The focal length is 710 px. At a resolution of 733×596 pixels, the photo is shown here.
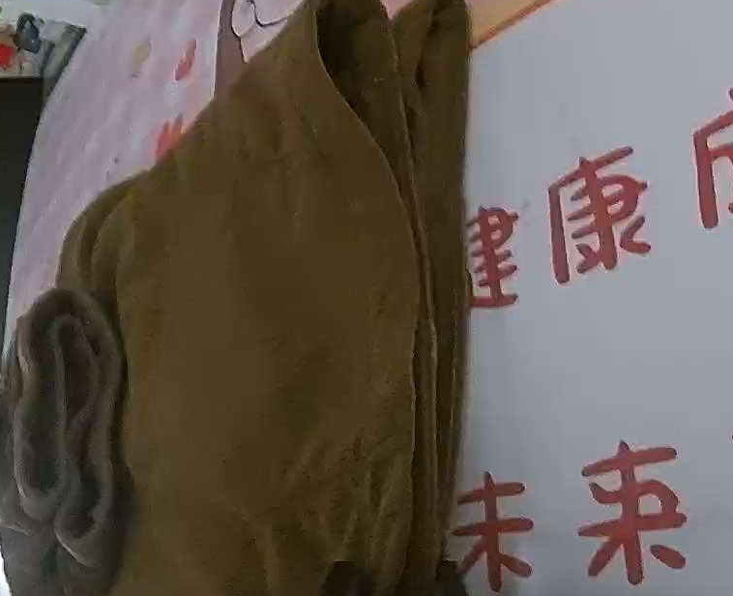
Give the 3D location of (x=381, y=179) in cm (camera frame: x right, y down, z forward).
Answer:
(0.4, -2.9, 17.4)

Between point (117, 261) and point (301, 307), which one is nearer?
point (301, 307)

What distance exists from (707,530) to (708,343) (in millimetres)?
34

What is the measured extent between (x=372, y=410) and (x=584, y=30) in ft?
0.33

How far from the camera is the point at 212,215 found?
23.2 cm

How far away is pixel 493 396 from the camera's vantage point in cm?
15.3

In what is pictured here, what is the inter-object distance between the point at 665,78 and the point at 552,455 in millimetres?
83

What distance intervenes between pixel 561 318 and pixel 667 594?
0.201ft

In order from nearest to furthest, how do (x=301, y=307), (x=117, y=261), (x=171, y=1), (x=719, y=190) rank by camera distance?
(x=719, y=190), (x=301, y=307), (x=117, y=261), (x=171, y=1)

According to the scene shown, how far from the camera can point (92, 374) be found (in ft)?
1.00

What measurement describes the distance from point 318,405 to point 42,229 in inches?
20.56

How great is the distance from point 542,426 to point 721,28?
0.306 ft

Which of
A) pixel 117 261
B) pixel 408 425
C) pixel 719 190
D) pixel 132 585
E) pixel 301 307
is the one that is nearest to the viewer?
pixel 719 190

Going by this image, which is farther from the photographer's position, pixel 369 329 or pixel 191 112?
pixel 191 112

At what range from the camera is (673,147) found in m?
0.13

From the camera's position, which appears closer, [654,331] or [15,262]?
[654,331]

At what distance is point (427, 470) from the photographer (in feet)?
0.47

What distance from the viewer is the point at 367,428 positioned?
0.497 feet

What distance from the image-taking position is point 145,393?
273mm

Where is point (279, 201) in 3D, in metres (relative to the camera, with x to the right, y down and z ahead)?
(-0.023, -0.026, 0.192)

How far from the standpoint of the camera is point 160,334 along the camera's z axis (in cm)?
26.8

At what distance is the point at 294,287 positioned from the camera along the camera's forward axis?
0.18m

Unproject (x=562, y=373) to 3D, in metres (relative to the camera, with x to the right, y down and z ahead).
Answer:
(0.041, 0.015, 0.146)
